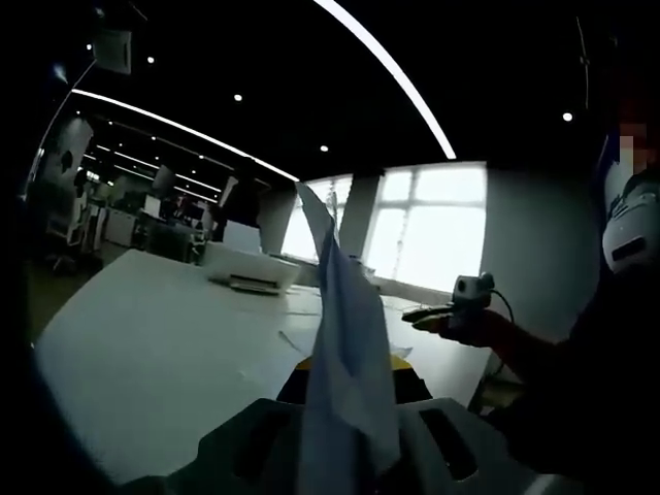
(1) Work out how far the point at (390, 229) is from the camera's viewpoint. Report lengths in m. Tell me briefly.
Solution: Relative to the camera, the point at (390, 229) sits at a depth of 3.243 meters.
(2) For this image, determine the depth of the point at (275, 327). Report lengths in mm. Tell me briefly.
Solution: From the lens, the point at (275, 327) is about 502 millimeters away.
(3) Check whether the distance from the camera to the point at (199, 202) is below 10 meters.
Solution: yes
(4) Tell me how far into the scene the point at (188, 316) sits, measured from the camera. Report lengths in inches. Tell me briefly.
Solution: The point at (188, 316) lies at roughly 14.1 inches from the camera.
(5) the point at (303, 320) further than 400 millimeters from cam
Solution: yes
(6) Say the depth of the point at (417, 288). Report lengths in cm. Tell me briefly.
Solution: Along the camera's viewing axis, the point at (417, 288) is 273.9 centimeters out.
